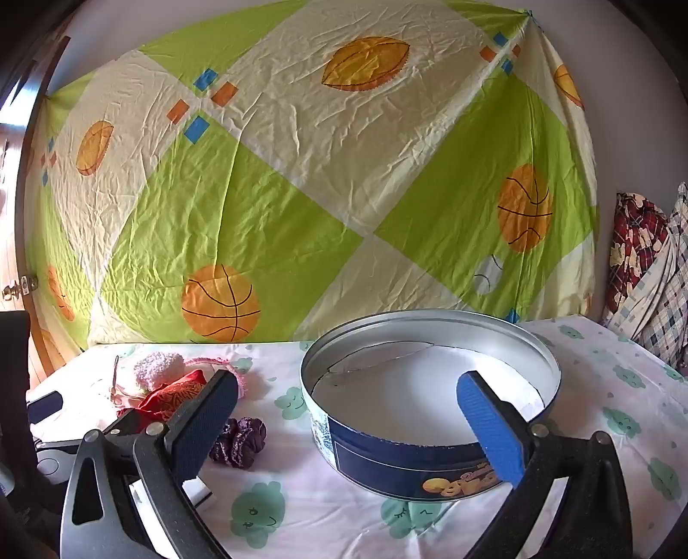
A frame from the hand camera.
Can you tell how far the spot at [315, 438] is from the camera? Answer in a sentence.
Measured from the camera, the spot at [315, 438] is 8.8 in away.
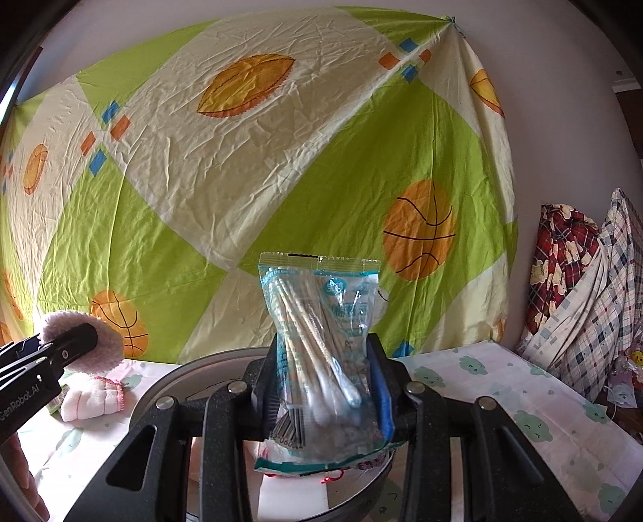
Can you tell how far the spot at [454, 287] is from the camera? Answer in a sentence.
Measured from the camera, the spot at [454, 287] is 15.7 in away.
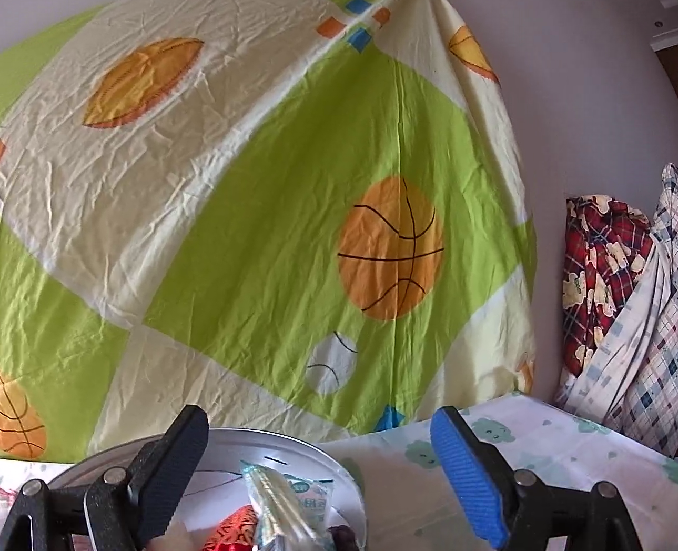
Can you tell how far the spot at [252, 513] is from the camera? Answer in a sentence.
Measured from the camera, the spot at [252, 513] is 6.6 in away.
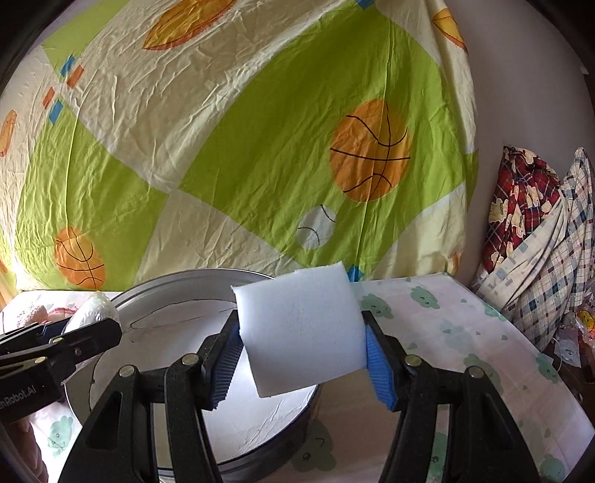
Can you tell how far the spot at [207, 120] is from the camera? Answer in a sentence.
Measured from the camera, the spot at [207, 120] is 9.6 in away.
